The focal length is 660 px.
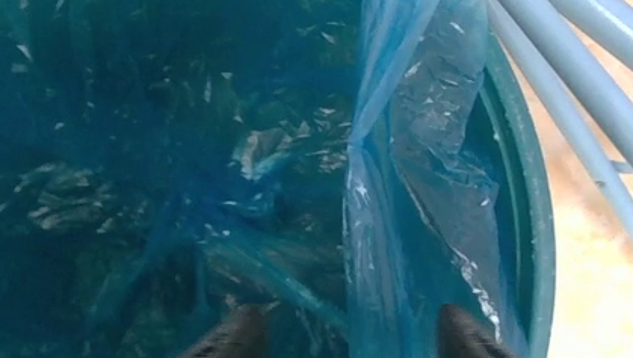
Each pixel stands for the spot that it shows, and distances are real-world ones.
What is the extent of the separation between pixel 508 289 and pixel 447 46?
0.200ft

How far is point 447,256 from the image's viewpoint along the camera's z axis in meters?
0.148

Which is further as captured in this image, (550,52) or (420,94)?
(550,52)

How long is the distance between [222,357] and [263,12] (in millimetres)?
159

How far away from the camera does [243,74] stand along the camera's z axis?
282 millimetres

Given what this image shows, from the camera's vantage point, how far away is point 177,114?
0.293 metres

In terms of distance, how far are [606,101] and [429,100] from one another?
0.094 m

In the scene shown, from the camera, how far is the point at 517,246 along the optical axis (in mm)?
162

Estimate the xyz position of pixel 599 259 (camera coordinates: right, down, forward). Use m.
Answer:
(0.194, 0.055, 0.432)

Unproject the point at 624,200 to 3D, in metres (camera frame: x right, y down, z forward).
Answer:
(0.174, 0.012, 0.356)

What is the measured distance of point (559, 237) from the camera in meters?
0.433

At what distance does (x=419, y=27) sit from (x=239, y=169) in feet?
0.625

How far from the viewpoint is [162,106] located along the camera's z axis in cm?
28.7

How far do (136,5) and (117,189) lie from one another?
101mm

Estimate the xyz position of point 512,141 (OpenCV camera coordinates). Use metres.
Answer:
(0.050, -0.009, 0.162)

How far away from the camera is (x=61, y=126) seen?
10.50 inches

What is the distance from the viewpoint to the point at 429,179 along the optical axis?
149 millimetres

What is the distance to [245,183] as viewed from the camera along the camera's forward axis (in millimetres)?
332

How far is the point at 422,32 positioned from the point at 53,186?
0.198 metres

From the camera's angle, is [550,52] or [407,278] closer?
[407,278]
